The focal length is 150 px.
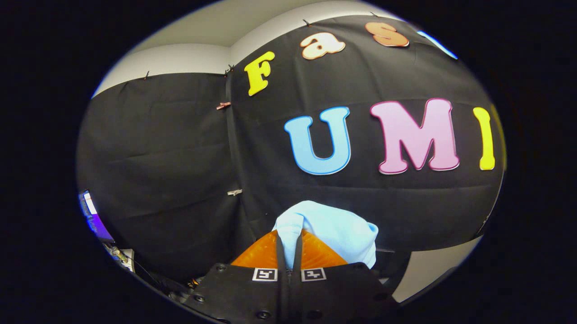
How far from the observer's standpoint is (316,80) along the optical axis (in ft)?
1.877

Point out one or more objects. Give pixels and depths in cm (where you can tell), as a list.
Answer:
- light blue garment [336,229]
- lit screen [90,216]
- black cloth wall [171,157]: 66.9 cm

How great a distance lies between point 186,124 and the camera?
748 millimetres

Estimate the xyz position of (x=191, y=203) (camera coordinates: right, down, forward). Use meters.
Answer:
(-0.632, 0.254, 0.746)

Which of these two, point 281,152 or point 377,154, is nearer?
point 377,154

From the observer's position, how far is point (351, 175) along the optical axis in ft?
1.944

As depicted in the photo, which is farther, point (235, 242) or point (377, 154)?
point (235, 242)

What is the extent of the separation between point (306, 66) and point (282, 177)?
704 mm

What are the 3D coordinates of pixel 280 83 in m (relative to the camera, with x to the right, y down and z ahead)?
(-0.066, -0.535, 0.689)

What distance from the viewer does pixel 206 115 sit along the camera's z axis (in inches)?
34.02

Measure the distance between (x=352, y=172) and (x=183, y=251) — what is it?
3.790 feet

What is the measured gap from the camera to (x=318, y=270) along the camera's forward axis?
0.064 metres

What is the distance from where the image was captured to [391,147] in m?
0.471

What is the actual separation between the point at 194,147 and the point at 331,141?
81.6 cm

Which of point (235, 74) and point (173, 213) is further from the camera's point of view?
point (235, 74)

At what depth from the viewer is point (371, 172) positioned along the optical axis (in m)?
0.537

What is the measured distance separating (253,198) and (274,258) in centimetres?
98.4

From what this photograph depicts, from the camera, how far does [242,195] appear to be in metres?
1.021
